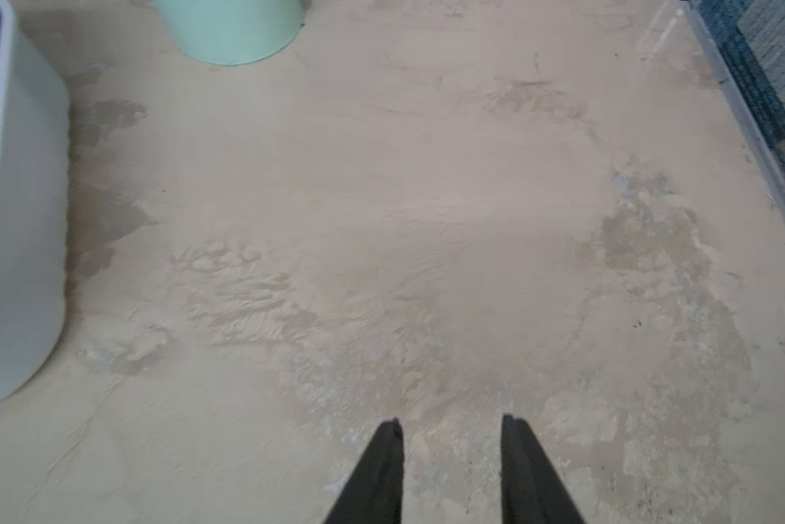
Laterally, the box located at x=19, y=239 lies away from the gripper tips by 216 mm left.
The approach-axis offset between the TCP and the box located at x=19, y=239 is 107 mm.
